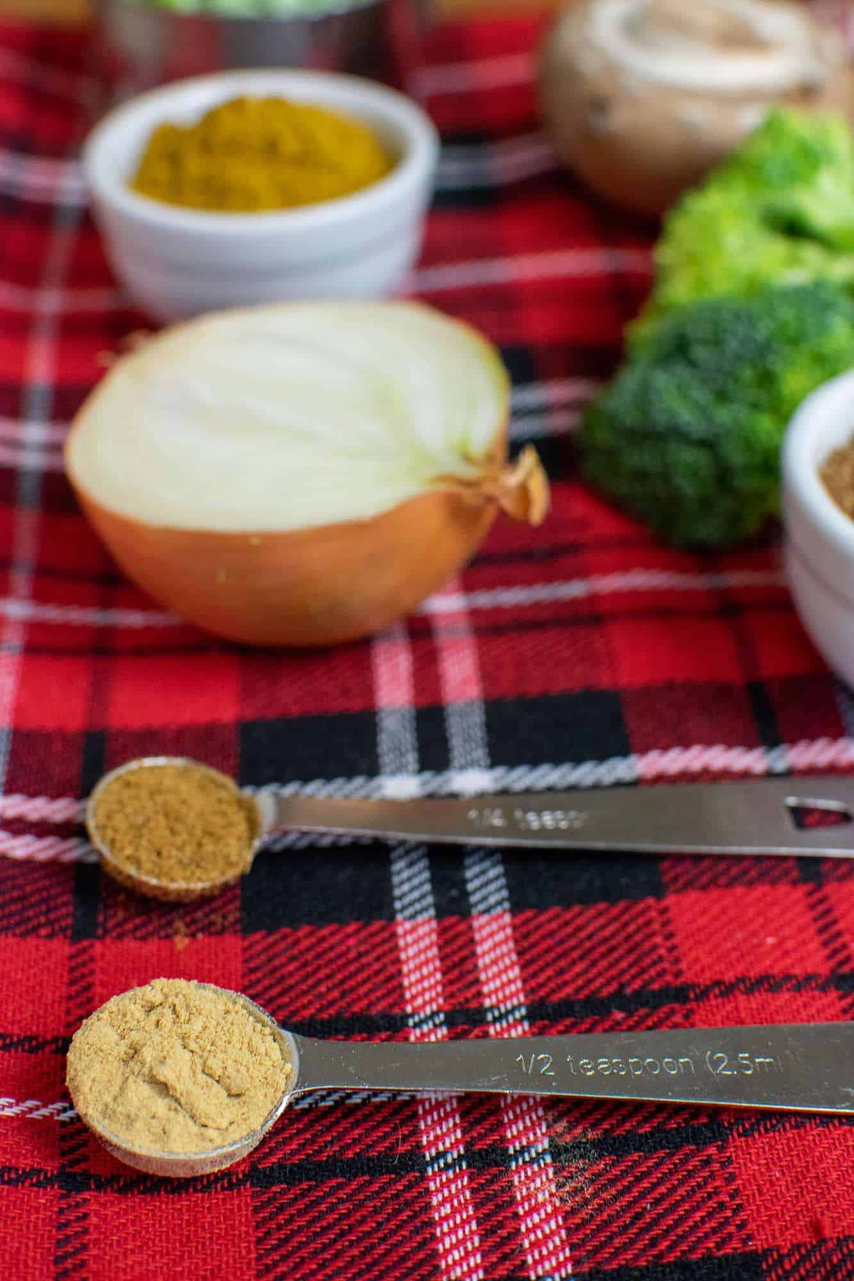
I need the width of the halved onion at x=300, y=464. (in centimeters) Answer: 6.5
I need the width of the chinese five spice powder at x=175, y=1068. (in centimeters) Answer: 2.0
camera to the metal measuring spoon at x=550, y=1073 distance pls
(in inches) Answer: 8.6
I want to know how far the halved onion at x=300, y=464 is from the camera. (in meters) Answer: 0.259
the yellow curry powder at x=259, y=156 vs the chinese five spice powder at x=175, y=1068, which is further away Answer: yellow curry powder
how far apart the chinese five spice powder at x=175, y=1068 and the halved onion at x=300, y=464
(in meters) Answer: 0.087
